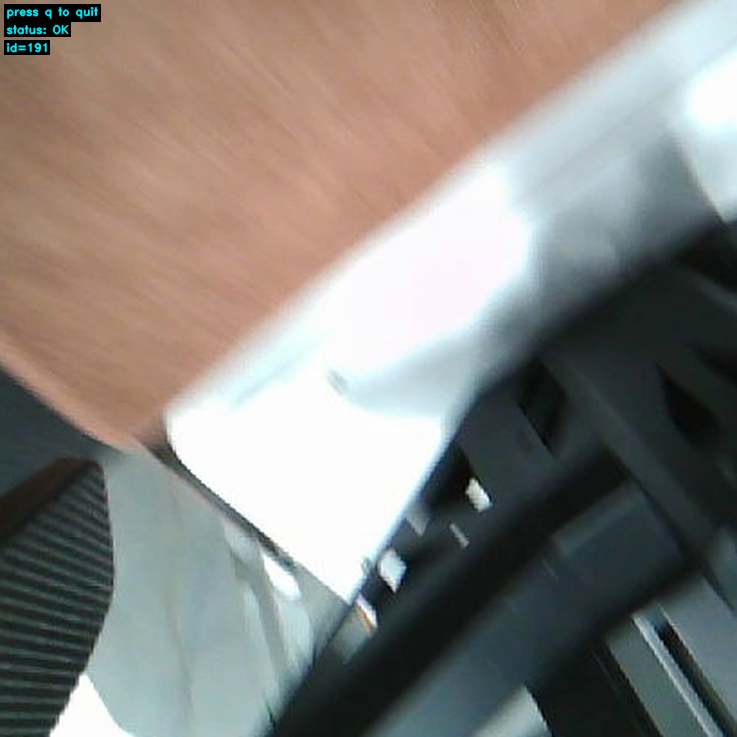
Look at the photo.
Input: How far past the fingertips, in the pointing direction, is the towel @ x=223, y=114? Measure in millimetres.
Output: Close to 87 mm.
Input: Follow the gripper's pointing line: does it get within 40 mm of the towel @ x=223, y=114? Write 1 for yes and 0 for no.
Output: 0
